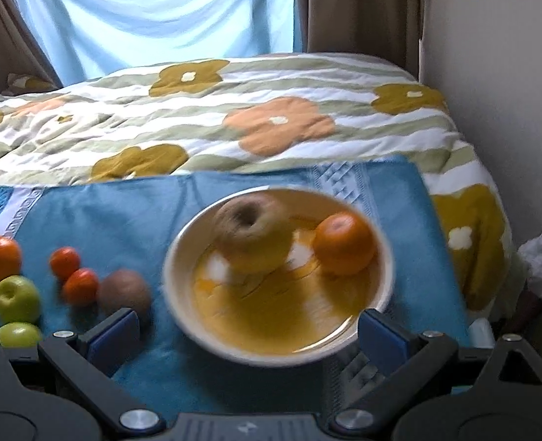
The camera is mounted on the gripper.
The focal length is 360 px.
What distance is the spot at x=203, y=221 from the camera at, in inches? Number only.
14.5
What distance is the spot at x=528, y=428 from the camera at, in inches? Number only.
1.8
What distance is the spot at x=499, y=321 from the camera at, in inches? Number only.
27.7
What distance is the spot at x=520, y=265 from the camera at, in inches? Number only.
25.6
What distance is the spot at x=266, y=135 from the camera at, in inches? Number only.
35.4
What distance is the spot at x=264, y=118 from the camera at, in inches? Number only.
37.7
